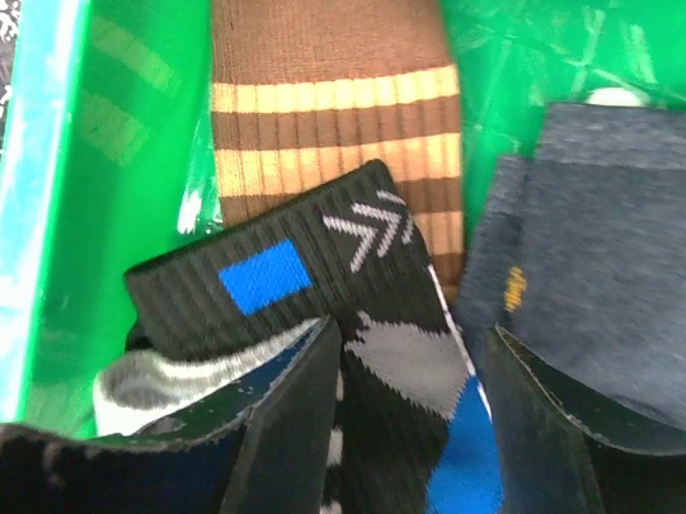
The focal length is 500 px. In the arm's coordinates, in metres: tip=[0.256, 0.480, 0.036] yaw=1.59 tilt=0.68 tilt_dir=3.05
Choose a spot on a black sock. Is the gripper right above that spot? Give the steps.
Black sock: pixel (370, 259)
Spot straight below the gripper: (405, 335)
Offset right in the image ≈ -0.011 m
Offset up in the image ≈ 0.024 m
Image right, in the arm's axes = (cos(yaw), sin(yaw)) = (cos(1.59), sin(1.59)) = (-0.019, 1.000)
Image up, in the arm's axes = (-sin(yaw), cos(yaw)) = (-1.000, -0.019)
Move = offset right × image right + offset up × image up = -0.011 × (-0.019, 1.000) + 0.024 × (-1.000, -0.019) = (-0.024, -0.011) m
Target = tip + move = (0.256, 0.480) + (-0.024, -0.011) = (0.232, 0.469) m
Length of the move = √((-0.024)² + (-0.011)²) = 0.026 m
Lined up (within 0.02 m)? 0.026 ≥ 0.02, so no
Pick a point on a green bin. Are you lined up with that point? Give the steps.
Green bin: pixel (38, 151)
Spot straight below the gripper: (405, 335)
Offset right in the image ≈ -0.073 m
Offset up in the image ≈ 0.052 m
Image right, in the arm's axes = (cos(yaw), sin(yaw)) = (cos(1.59), sin(1.59)) = (-0.019, 1.000)
Image up, in the arm's axes = (-sin(yaw), cos(yaw)) = (-1.000, -0.019)
Move = offset right × image right + offset up × image up = -0.073 × (-0.019, 1.000) + 0.052 × (-1.000, -0.019) = (-0.051, -0.074) m
Target = tip + move = (0.256, 0.480) + (-0.051, -0.074) = (0.205, 0.406) m
Length of the move = √((-0.051)² + (-0.074)²) = 0.090 m
Lined up (within 0.02 m)? 0.090 ≥ 0.02, so no
